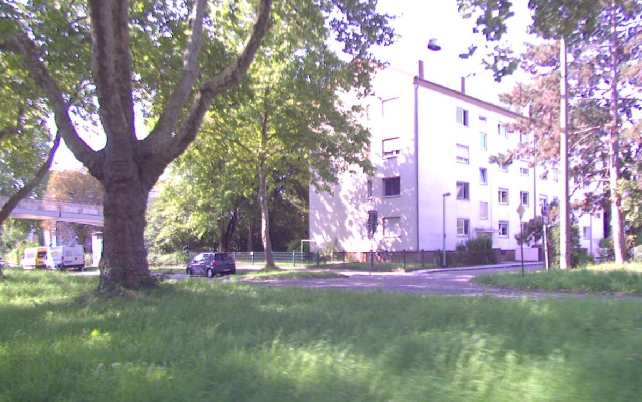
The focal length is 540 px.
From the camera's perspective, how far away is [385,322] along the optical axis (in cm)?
726

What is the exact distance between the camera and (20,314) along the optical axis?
975cm

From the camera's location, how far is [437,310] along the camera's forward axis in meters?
7.99

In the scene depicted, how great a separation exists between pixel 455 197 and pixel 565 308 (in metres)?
34.0

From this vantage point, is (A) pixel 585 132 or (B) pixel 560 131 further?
(A) pixel 585 132

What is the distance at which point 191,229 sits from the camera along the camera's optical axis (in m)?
51.2

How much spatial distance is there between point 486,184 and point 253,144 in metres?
19.4

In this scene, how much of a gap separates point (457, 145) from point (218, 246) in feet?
90.9

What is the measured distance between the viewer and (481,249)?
36.9m

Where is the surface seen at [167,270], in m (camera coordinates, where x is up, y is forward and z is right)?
(-1.49, 11.96, -3.35)

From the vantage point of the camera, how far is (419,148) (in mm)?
37233

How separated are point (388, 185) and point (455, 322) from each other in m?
33.5

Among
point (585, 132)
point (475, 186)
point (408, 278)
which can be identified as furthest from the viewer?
point (475, 186)

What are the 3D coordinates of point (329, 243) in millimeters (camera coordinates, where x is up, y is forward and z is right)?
(-3288, 42481, 704)

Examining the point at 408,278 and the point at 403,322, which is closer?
the point at 403,322

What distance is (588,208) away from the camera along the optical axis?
30191mm

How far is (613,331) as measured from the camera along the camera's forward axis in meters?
5.79

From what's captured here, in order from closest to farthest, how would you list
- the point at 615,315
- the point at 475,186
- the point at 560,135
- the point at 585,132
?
1. the point at 615,315
2. the point at 560,135
3. the point at 585,132
4. the point at 475,186

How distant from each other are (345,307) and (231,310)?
6.22ft

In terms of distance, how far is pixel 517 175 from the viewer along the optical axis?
46.7 m

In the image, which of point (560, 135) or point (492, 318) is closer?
point (492, 318)

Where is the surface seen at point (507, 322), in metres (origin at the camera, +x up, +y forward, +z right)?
(-1.48, 6.47, 2.34)

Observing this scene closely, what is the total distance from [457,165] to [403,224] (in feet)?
23.6
